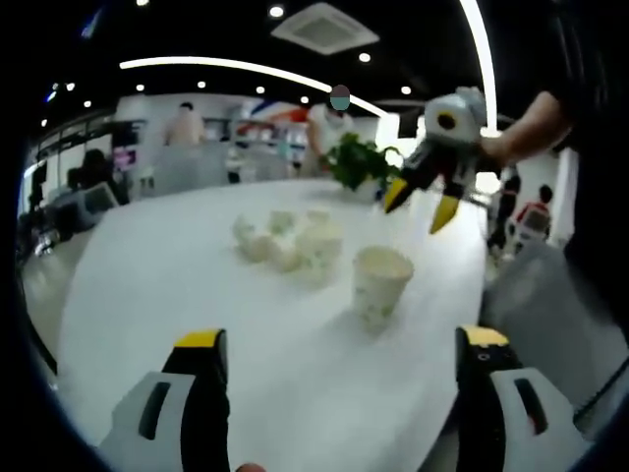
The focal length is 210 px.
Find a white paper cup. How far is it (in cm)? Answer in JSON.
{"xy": [319, 243], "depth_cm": 29.5}
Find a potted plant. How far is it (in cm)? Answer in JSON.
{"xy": [357, 164], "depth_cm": 81.1}
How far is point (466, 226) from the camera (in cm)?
82.2
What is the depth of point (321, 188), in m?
1.194
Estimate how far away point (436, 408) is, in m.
0.140
